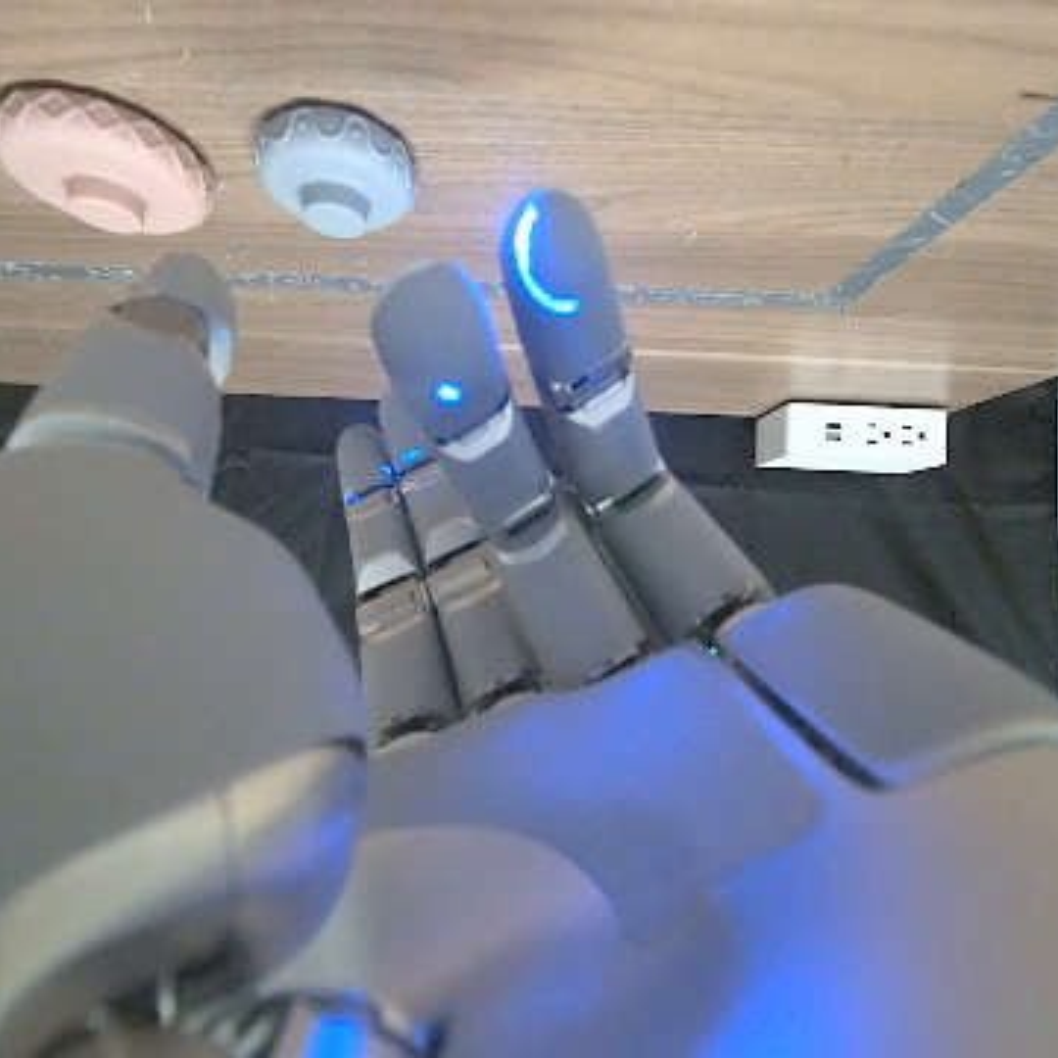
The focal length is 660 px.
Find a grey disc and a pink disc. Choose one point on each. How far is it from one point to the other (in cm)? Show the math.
Grey disc: at (336, 168), depth ≈ 23.8 cm
Pink disc: at (98, 157), depth ≈ 23.7 cm
Gap in the image plane ≈ 8.6 cm
Depth gap = 23.8 - 23.7 = 0.1 cm
Straight-line distance = sqrt(gap in the image plane^2 + depth gap^2) = sqrt(8.6^2 + 0.1^2) = 8.6 cm
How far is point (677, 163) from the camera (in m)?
0.254
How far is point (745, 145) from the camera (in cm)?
24.2
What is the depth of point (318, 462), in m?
0.632
